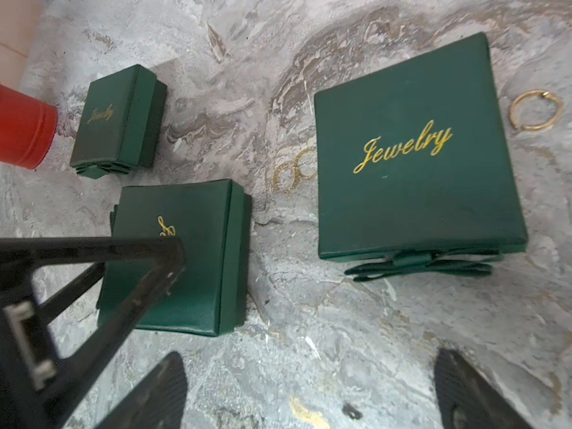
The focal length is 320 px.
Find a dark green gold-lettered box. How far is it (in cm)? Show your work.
Pixel: (419, 194)
Opposite edges: (386, 68), (428, 270)
Size in pixels = sqrt((428 - 386)**2 + (270 - 68)**2) = 206 px
Real size ~ 9.2 cm
Distance = focal length * real size / size in pixels = 320 * 9.2 / 206 = 14.3 cm
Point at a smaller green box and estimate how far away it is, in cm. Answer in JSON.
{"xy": [126, 97], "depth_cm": 27.8}
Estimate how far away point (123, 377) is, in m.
0.253
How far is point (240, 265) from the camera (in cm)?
20.4
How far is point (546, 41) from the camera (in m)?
0.157
